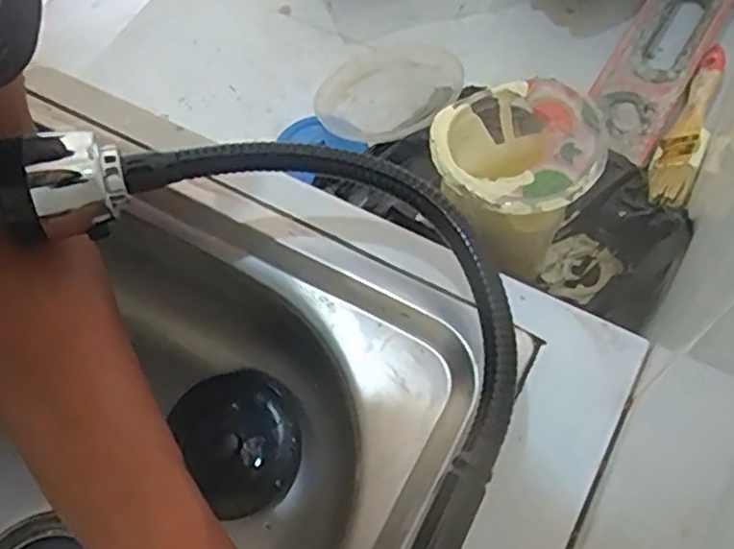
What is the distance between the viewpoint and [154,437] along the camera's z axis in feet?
1.003

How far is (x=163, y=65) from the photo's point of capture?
0.625 m

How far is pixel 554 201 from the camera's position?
14.68 inches

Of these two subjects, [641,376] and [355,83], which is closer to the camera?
[641,376]

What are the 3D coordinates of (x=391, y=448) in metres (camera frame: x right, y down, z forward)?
(0.012, 0.084, 0.341)

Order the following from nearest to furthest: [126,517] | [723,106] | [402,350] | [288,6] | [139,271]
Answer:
[126,517]
[402,350]
[139,271]
[723,106]
[288,6]

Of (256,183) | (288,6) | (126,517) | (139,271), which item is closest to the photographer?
(126,517)

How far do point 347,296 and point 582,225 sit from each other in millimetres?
226

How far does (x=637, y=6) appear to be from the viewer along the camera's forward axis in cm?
60.0

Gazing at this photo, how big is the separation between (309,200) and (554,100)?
0.498ft

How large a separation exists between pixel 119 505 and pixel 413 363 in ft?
0.498

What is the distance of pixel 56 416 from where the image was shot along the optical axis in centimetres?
30.7

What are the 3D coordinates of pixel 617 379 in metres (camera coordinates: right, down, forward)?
(0.124, 0.052, 0.350)

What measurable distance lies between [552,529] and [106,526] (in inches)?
7.56

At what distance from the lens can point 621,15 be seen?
591mm

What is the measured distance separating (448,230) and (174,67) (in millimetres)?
392

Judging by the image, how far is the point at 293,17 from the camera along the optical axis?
643 mm

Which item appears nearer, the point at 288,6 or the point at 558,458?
the point at 558,458

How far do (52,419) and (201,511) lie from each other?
7.8 centimetres

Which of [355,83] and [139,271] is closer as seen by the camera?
[139,271]

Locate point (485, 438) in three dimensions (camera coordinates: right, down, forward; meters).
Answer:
(0.048, 0.067, 0.288)

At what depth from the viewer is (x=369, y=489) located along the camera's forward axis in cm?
33.8

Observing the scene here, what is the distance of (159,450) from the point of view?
30.2 centimetres
